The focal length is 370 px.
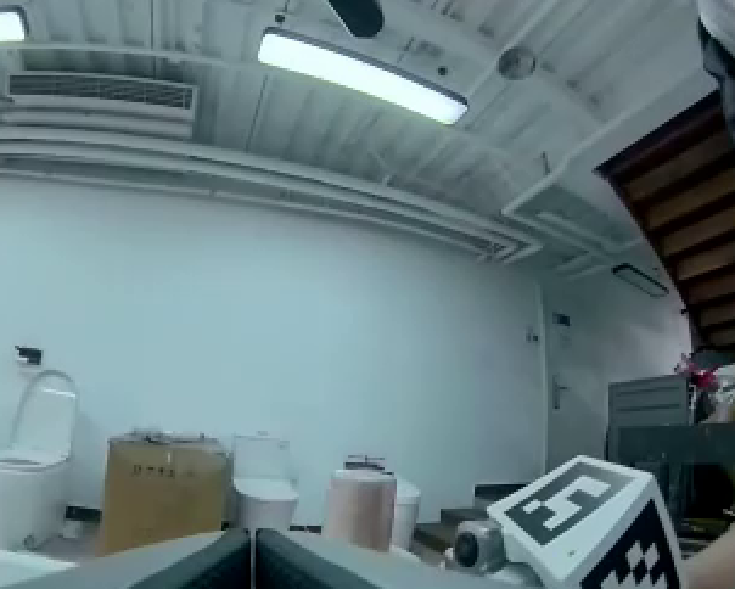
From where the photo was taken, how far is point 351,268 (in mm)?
3353

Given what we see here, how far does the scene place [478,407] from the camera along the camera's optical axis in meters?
3.583

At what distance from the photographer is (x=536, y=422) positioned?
3.925 metres

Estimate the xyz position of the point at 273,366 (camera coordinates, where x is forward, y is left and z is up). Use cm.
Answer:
(275.0, 71.2, -56.0)

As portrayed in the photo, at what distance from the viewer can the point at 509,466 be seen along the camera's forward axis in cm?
359.5

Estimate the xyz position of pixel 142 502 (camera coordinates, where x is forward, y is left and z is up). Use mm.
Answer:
(1324, 1014, -1000)

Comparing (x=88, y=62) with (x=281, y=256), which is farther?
(x=281, y=256)

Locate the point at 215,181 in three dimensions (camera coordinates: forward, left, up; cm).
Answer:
(295.2, 126.2, 102.6)

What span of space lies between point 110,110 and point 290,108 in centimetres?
135.3

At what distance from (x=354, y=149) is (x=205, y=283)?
5.636ft

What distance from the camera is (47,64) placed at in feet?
5.816

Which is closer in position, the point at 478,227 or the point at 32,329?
the point at 32,329

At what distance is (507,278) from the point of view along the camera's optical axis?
4301 mm

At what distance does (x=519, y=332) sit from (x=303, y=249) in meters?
2.551

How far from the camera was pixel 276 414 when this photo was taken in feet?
8.675

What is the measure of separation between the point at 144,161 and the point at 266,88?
107.7 centimetres

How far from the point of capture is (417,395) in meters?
3.292

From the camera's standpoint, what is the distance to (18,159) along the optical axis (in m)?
2.140

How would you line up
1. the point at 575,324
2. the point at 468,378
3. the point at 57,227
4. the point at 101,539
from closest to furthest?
the point at 101,539
the point at 57,227
the point at 468,378
the point at 575,324

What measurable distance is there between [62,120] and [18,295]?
140.2cm

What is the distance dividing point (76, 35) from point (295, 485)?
143.01 inches

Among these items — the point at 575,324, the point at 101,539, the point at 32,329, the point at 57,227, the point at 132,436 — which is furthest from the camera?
the point at 575,324

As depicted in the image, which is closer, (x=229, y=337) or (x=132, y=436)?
(x=132, y=436)
